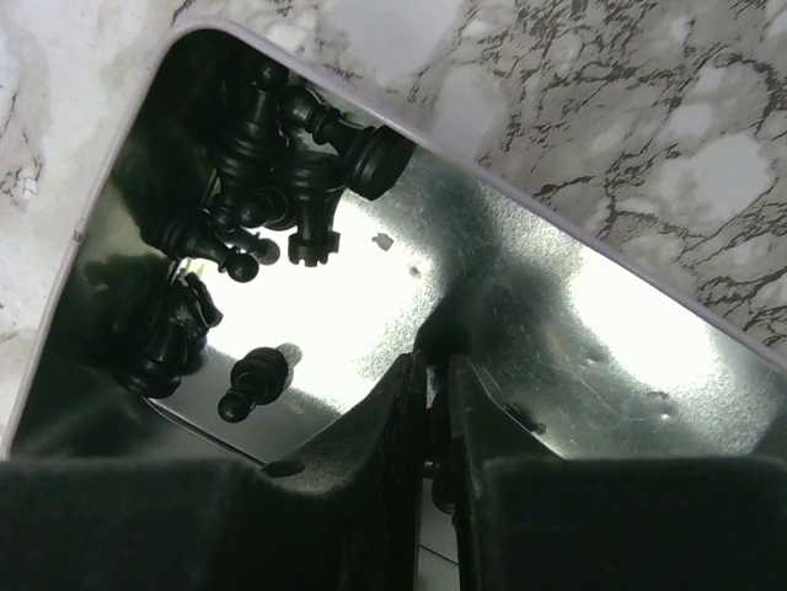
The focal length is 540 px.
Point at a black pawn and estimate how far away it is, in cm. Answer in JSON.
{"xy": [262, 368], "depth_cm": 15.4}
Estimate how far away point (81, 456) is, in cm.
13.3
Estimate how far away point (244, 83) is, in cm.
12.4
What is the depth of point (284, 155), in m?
0.135
